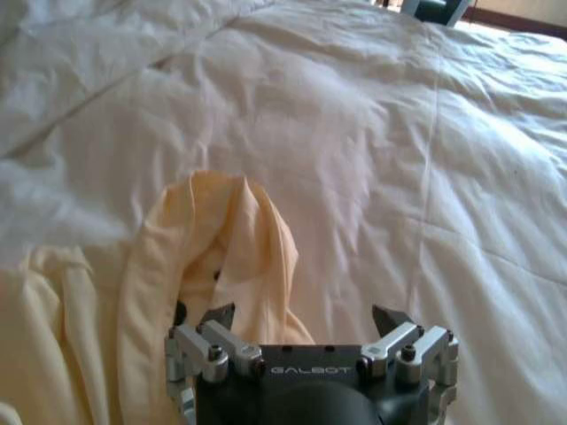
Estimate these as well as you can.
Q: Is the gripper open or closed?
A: The gripper is open.
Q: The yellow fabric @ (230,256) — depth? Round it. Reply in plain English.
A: The yellow fabric @ (230,256) sits about 0.36 m away.
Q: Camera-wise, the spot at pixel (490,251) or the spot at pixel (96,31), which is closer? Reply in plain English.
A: the spot at pixel (490,251)
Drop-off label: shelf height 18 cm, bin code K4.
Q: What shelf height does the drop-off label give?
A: 18 cm
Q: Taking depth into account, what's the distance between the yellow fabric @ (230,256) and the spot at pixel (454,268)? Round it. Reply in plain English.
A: Around 0.29 m, point to point.
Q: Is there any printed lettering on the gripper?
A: Yes, there is lettering printed on the gripper.
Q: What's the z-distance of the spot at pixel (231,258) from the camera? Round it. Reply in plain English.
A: Its depth is about 0.36 m.
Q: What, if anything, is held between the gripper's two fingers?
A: Nothing is clearly held between the gripper's fingers.
